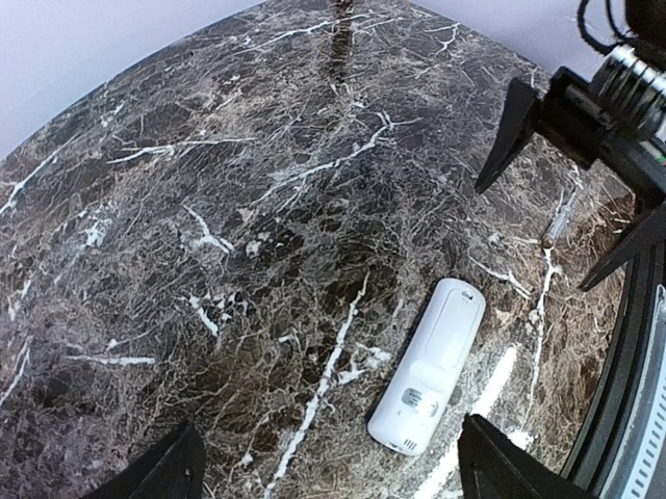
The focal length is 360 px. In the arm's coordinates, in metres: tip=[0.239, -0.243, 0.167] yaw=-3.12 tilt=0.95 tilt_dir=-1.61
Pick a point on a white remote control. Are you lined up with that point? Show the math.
White remote control: pixel (406, 418)
Where the gripper would land if lowered vertically: (314, 441)
Offset right in the image ≈ 0.061 m
Offset up in the image ≈ 0.013 m
Image right, in the arm's axes = (cos(yaw), sin(yaw)) = (cos(-3.12), sin(-3.12)) = (-1.000, -0.022)
Image up, in the arm's axes = (-sin(yaw), cos(yaw)) = (0.022, -1.000)
Move = offset right · image right + offset up · image up = 0.061 · (-1.000, -0.022) + 0.013 · (0.022, -1.000) = (-0.061, -0.014) m
New position = tip + move = (0.239, -0.243) + (-0.061, -0.014) = (0.178, -0.257) m
Distance to move = √((-0.061)² + (-0.014)²) = 0.063 m
Lined up (within 0.02 m)? 0.063 ≥ 0.02, so no
